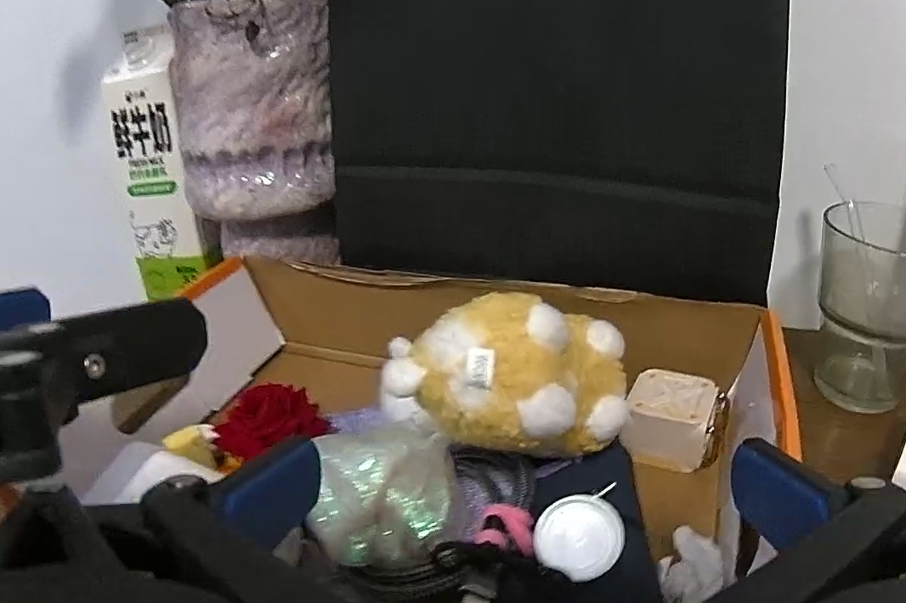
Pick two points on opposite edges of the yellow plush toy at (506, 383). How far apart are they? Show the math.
Real size ≈ 5.3 cm
Endpoints: (497, 448), (519, 293)
Size in the image = √((519 − 497)² + (448 − 293)²) = 157 px
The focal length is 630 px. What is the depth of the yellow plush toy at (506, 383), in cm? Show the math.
Distance from the camera = focal length × real size ÷ size in the image = 630 × 5.3 ÷ 157 = 21.3 cm
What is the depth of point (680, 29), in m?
0.279
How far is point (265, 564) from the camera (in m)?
0.065
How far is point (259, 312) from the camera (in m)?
0.396
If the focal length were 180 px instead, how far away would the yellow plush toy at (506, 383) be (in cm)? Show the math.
Distance from the camera = focal length × real size ÷ size in the image = 180 × 5.3 ÷ 157 = 6.1 cm
